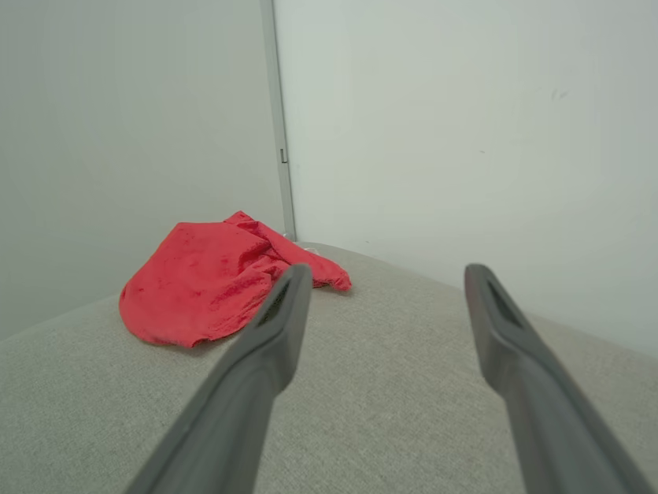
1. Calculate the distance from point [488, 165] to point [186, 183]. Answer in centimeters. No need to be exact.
63 centimeters
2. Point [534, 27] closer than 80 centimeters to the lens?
yes
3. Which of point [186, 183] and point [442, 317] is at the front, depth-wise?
point [442, 317]
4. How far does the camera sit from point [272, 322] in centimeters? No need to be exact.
9 centimeters
